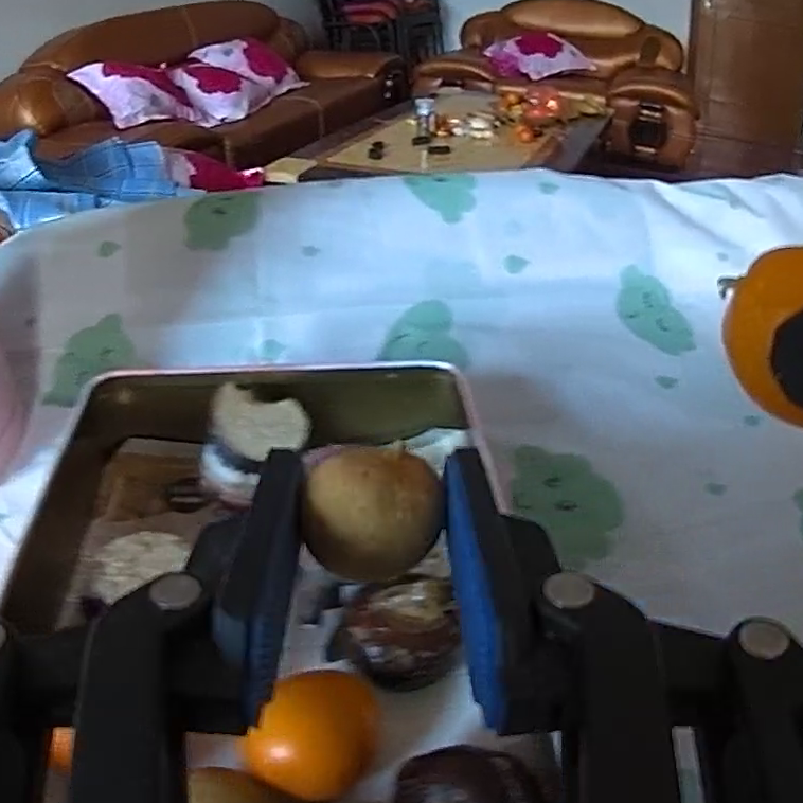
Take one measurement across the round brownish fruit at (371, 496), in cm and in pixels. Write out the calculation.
Actual size ≈ 2.3 cm
Opposite edges: (371, 447), (371, 581)
Size in pixels = 581 − 447 = 134 px
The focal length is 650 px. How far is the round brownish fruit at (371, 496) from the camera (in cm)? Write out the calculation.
Depth = focal length × actual size ÷ size in pixels = 650 × 2.3 ÷ 134 = 11.2 cm
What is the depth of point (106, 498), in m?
0.237
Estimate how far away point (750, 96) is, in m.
3.594
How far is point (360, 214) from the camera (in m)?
0.376
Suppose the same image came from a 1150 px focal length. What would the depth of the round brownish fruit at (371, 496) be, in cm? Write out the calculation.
Depth = focal length × actual size ÷ size in pixels = 1150 × 2.3 ÷ 134 = 19.7 cm
